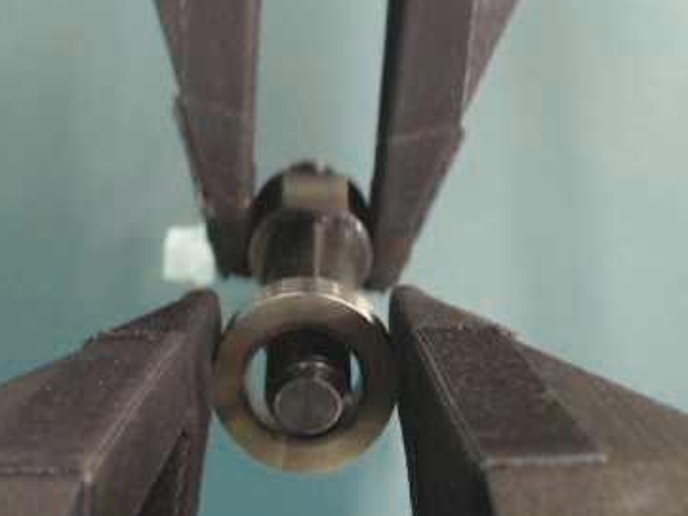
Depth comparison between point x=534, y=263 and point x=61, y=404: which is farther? point x=534, y=263
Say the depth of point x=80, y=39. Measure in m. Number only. 0.30
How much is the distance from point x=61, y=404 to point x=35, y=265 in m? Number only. 0.17
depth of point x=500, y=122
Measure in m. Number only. 0.30
